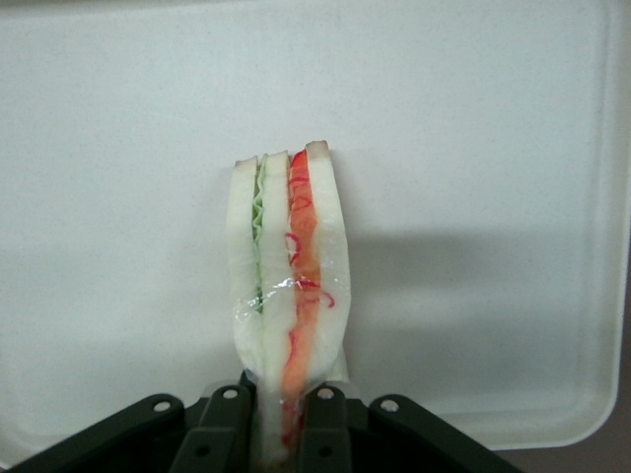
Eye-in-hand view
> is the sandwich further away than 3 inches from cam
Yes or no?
yes
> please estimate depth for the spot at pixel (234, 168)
7.4 inches from the camera.
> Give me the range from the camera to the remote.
I don't see a remote.
